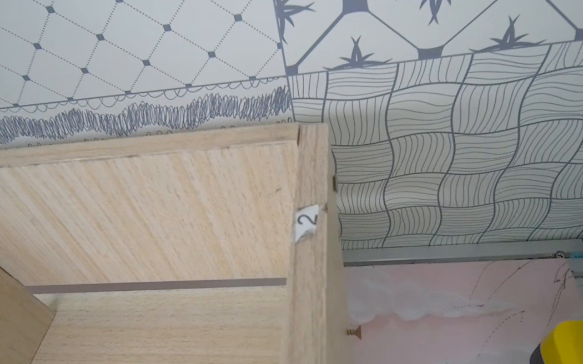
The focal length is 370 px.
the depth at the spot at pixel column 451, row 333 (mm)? 435 mm.
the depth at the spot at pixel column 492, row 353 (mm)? 412 mm.
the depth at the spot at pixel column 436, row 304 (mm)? 465 mm.
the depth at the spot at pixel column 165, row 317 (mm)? 230 mm.
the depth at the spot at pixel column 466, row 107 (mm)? 392 mm.
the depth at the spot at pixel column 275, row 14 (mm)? 350 mm.
